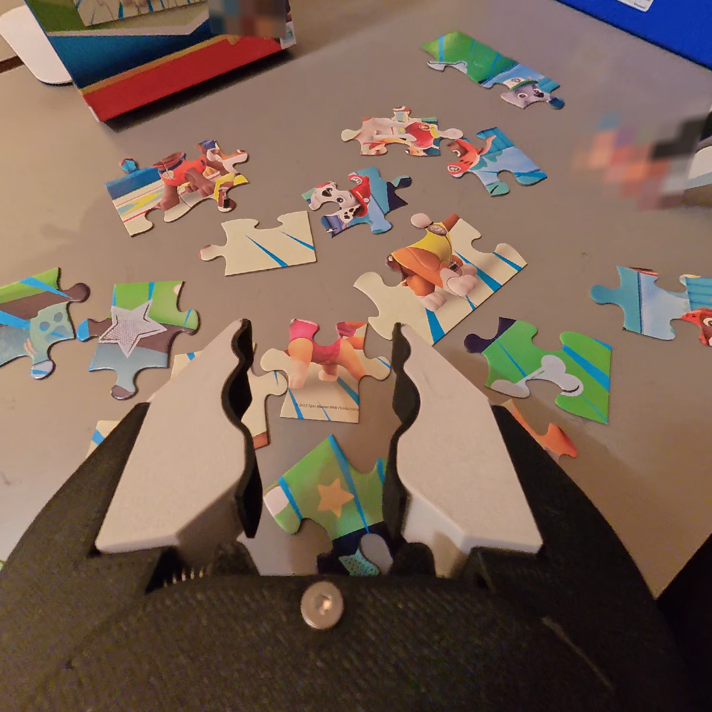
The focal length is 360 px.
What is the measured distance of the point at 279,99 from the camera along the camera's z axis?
11.54 inches

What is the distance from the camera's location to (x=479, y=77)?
1.010 ft

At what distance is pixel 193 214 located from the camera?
237 mm

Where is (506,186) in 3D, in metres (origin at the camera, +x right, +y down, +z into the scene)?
(0.100, -0.114, 0.252)

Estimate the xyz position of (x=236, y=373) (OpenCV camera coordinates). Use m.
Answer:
(-0.035, 0.005, 0.101)

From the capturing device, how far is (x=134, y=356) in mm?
189

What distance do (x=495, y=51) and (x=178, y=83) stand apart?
270 mm

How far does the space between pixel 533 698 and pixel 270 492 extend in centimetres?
13.5

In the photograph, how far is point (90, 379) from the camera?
0.182 metres

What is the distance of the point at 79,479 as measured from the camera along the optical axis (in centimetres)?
6.8

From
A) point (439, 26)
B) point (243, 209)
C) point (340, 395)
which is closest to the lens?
point (340, 395)

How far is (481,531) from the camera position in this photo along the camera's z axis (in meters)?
0.065

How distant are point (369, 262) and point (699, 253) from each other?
197mm

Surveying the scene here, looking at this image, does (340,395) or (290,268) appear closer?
(340,395)

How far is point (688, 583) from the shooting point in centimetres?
15.8

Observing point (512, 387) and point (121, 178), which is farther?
point (121, 178)

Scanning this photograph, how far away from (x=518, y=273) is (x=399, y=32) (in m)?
0.281
